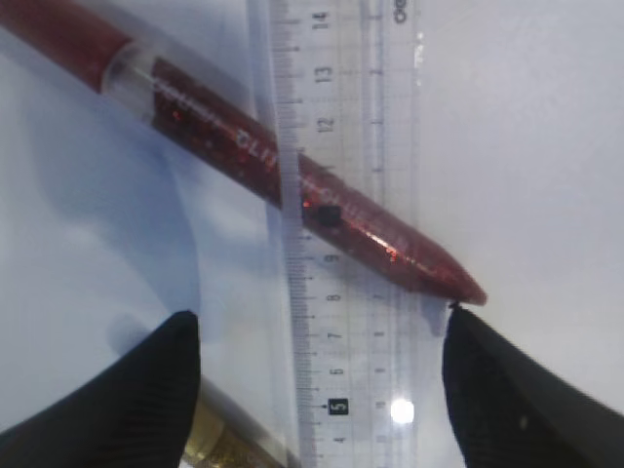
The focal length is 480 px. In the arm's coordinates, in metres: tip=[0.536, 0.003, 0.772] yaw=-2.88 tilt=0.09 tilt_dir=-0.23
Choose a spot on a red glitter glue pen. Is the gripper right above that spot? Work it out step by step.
Red glitter glue pen: pixel (92, 49)
Where the gripper would land: (322, 338)
Offset right in the picture ≈ -0.044 m
Offset up in the picture ≈ 0.070 m
Picture right, in the arm's axes = (cos(yaw), sin(yaw)) = (cos(-2.88), sin(-2.88)) = (-0.966, -0.259)
Picture up, in the arm's axes = (-sin(yaw), cos(yaw)) = (0.259, -0.966)
Move = offset right · picture right + offset up · picture up = -0.044 · (-0.966, -0.259) + 0.070 · (0.259, -0.966) = (0.061, -0.056) m
Target = tip + move = (0.536, 0.003) + (0.061, -0.056) = (0.597, -0.053) m
Distance to move = √(0.061² + (-0.056)²) = 0.083 m
Lined up (within 0.02 m)? 0.083 ≥ 0.02, so no
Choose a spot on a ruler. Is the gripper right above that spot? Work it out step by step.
Ruler: pixel (345, 58)
Where the gripper would land: (322, 338)
Offset right in the picture ≈ 0.004 m
Offset up in the picture ≈ 0.068 m
Picture right, in the arm's axes = (cos(yaw), sin(yaw)) = (cos(-2.88), sin(-2.88)) = (-0.966, -0.259)
Picture up, in the arm's axes = (-sin(yaw), cos(yaw)) = (0.259, -0.966)
Move = offset right · picture right + offset up · picture up = 0.004 · (-0.966, -0.259) + 0.068 · (0.259, -0.966) = (0.014, -0.067) m
Target = tip + move = (0.536, 0.003) + (0.014, -0.067) = (0.550, -0.064) m
Distance to move = √(0.014² + (-0.067)²) = 0.068 m
Lined up (within 0.02 m)? 0.068 ≥ 0.02, so no
